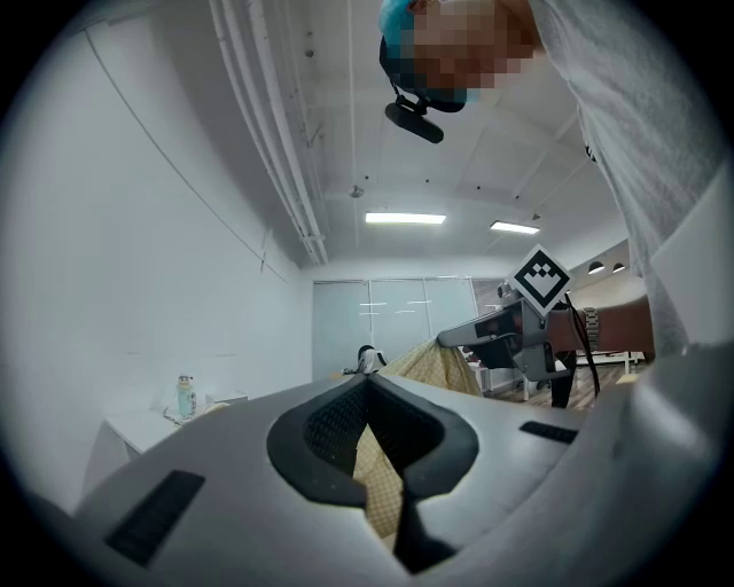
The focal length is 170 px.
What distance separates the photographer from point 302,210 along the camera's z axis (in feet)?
6.904

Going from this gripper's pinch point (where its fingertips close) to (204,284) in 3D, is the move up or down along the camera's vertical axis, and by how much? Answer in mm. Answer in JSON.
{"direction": "up", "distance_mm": 101}

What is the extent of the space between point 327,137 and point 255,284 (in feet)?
7.515

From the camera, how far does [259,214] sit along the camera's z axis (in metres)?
1.859

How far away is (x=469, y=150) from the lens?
2.080m

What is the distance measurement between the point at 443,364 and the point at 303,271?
350.8 centimetres

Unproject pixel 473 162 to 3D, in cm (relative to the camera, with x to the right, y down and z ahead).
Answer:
(185.4, -221.1, 226.5)

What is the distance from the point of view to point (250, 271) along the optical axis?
1.683 m

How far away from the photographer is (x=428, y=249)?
369.2 cm

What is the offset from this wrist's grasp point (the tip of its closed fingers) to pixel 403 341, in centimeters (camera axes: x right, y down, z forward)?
(70.5, 87.2, 298.2)

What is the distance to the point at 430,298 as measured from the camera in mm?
3366

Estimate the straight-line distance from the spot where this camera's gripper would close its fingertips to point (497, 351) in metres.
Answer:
0.222

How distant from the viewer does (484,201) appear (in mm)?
2816

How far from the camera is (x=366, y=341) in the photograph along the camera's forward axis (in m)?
3.070

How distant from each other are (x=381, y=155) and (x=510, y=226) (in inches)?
100.09

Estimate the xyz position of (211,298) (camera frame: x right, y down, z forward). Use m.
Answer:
(-1.204, 0.059, 1.103)

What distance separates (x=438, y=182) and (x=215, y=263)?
3.511 meters

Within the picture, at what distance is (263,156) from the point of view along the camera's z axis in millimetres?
1203

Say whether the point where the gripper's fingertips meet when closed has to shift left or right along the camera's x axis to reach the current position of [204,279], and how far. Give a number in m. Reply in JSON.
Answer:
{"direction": "left", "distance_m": 1.216}

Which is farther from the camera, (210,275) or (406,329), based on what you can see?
(406,329)

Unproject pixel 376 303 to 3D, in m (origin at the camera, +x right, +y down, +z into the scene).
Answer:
(0.232, 0.231, 3.292)

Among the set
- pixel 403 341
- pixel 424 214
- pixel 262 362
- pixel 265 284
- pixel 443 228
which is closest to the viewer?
pixel 262 362

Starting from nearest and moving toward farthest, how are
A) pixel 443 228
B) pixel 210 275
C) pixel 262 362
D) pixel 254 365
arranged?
pixel 210 275
pixel 254 365
pixel 262 362
pixel 443 228

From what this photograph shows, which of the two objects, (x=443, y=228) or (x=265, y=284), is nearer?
(x=265, y=284)

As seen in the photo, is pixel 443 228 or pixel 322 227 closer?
pixel 322 227

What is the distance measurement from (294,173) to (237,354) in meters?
1.839

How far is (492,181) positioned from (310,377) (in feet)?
16.484
